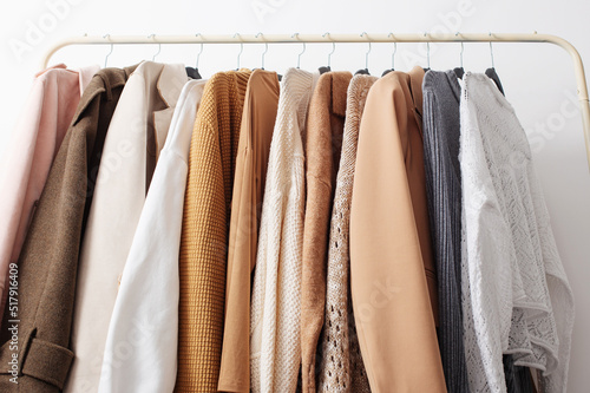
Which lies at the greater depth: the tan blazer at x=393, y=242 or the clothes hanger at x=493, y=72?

the clothes hanger

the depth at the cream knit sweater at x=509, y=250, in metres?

1.016 metres

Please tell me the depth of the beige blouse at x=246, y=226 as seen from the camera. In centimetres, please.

104.5 centimetres

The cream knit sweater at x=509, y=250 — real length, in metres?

0.553 metres

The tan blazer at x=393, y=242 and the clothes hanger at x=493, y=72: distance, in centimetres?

54.5 centimetres

